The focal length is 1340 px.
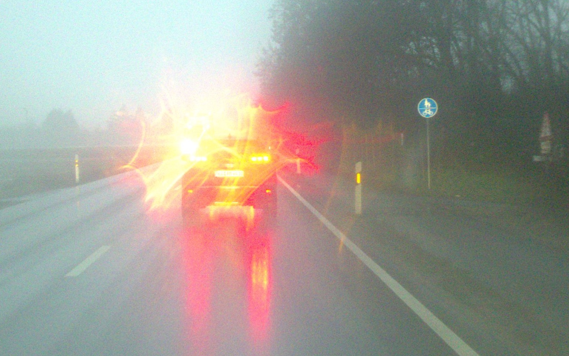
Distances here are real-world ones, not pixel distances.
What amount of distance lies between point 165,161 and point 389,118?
19.0m

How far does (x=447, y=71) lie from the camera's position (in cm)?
4131

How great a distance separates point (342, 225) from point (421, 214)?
18.7 metres

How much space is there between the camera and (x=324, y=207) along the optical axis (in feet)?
77.0

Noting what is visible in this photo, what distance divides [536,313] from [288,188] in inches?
428

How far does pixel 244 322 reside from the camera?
2336 cm

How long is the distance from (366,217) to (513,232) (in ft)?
11.7

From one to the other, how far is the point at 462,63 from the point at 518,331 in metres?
38.6

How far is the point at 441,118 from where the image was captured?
41.3 meters

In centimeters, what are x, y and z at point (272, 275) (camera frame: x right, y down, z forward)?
(-20, 169, 2340)

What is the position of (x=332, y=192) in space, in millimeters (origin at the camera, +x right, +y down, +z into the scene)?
(966, 280, 27160)

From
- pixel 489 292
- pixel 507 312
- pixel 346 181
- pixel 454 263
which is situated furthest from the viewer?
pixel 346 181

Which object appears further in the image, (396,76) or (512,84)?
(512,84)

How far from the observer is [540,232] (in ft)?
80.5

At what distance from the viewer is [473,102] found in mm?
41215

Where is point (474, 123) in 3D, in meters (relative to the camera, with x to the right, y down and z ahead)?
(5.84, -1.66, 41.16)

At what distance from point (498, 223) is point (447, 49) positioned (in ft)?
47.8

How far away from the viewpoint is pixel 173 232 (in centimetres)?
2334

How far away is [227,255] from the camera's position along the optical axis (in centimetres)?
2348

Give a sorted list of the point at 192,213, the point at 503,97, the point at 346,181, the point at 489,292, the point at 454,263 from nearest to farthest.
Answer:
the point at 489,292
the point at 454,263
the point at 192,213
the point at 346,181
the point at 503,97

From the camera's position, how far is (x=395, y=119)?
41.5 m

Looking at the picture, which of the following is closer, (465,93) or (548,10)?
(465,93)

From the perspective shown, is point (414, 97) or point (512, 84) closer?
point (414, 97)
